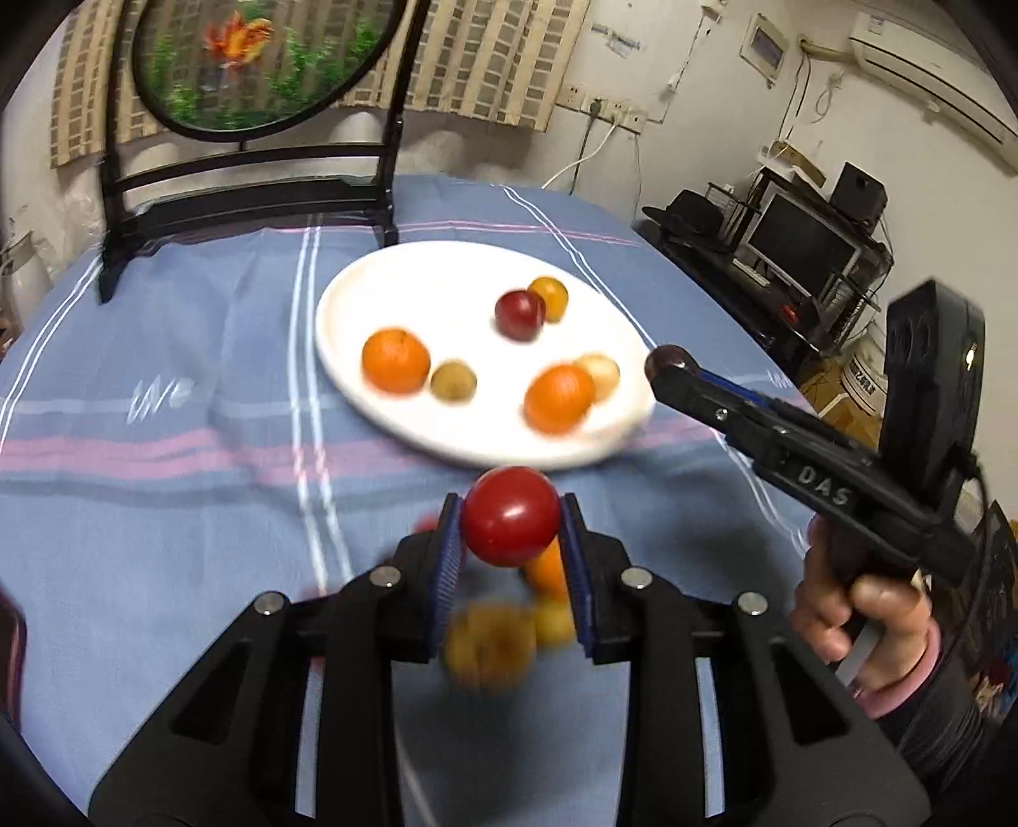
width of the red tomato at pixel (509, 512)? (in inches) approx. 1.1 inches
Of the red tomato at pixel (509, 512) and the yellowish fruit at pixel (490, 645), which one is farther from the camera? the yellowish fruit
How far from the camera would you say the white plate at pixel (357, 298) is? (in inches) approx. 11.0 inches
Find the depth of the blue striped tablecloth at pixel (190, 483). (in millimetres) approx. 160 millimetres
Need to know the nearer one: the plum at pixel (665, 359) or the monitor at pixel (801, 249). the plum
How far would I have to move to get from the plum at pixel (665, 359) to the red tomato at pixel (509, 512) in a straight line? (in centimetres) approx. 11.8 centimetres
